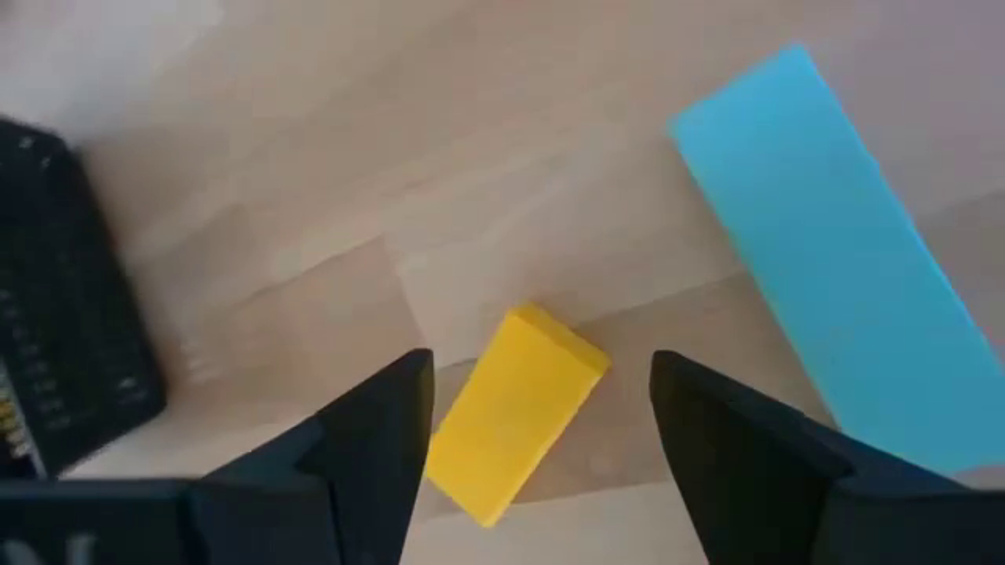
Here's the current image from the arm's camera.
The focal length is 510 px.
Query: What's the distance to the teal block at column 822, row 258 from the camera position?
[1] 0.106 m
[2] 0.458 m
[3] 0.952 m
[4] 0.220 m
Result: 1
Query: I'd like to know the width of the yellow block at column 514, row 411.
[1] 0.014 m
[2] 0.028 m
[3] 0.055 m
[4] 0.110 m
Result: 2
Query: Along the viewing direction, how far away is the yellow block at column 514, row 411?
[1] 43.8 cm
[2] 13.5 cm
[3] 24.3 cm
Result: 2
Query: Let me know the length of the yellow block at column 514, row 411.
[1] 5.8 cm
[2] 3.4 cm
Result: 1
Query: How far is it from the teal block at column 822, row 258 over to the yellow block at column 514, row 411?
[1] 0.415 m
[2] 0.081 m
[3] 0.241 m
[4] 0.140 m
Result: 2
